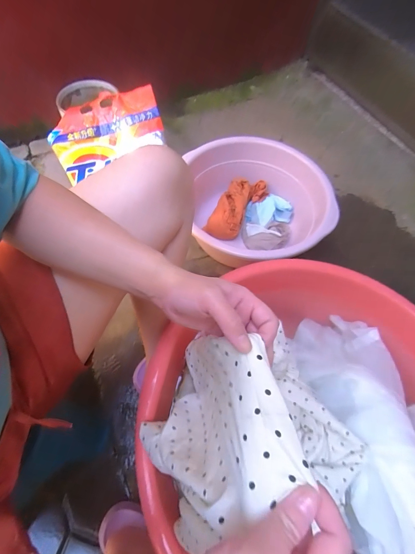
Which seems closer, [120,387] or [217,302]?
[217,302]

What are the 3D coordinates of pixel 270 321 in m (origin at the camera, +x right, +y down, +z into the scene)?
(0.062, 0.043, 0.285)

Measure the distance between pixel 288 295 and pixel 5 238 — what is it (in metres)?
0.530

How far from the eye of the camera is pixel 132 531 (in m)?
0.492

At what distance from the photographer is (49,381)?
38.3 cm

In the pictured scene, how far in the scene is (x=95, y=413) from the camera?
0.636 m

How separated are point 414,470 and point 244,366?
0.417 meters

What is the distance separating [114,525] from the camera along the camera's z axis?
1.719 ft

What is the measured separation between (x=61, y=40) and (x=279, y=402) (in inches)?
53.93

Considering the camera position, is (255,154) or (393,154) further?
(393,154)

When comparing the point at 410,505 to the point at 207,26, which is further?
the point at 207,26

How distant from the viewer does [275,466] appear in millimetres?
217

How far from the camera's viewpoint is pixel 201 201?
869mm

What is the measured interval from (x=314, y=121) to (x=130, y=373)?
42.23 inches

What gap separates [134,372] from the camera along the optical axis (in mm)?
677

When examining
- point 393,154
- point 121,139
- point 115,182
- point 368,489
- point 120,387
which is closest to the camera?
point 115,182

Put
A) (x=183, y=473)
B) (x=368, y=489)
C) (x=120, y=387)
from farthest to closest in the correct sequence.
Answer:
1. (x=120, y=387)
2. (x=368, y=489)
3. (x=183, y=473)

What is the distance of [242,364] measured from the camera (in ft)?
0.879

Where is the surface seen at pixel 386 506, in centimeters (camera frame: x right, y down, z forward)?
(26.3, 33.8, 44.0)

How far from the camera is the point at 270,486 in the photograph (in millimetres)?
212

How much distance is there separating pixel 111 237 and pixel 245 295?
165mm

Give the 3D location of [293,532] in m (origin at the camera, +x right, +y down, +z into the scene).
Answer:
(0.054, 0.159, 0.186)

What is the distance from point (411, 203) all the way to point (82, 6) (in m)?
1.237
